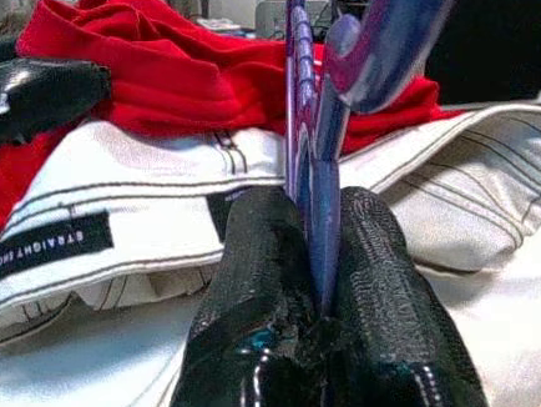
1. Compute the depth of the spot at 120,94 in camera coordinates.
Maybe 218 mm.
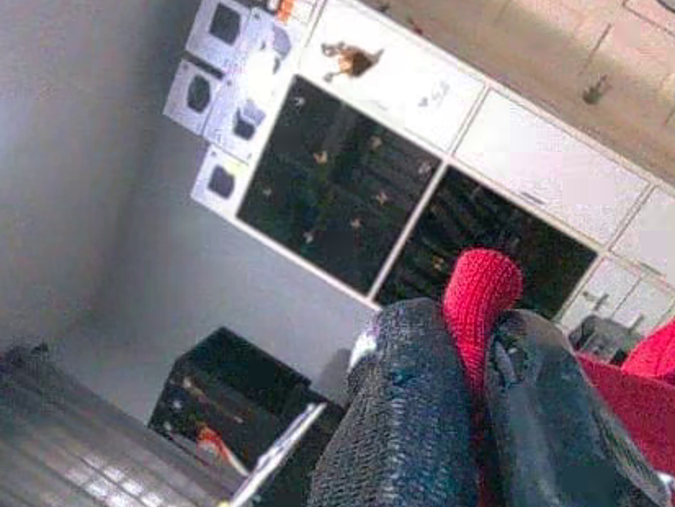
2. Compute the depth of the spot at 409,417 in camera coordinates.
Maybe 64 mm.
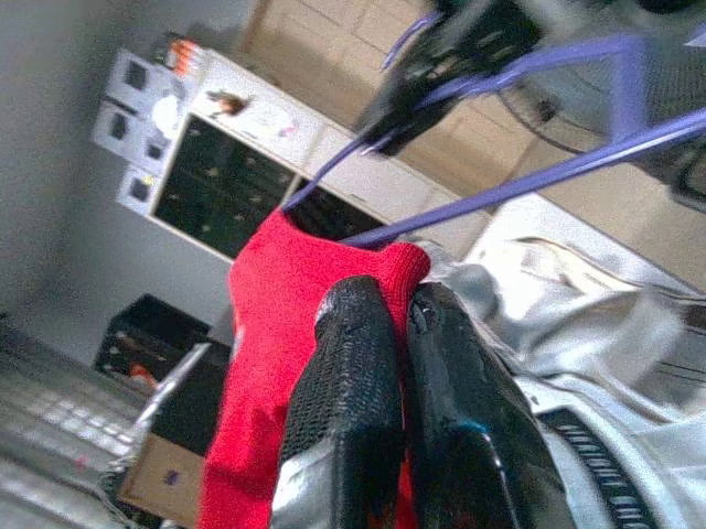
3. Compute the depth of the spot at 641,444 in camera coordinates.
Maybe 193 mm.
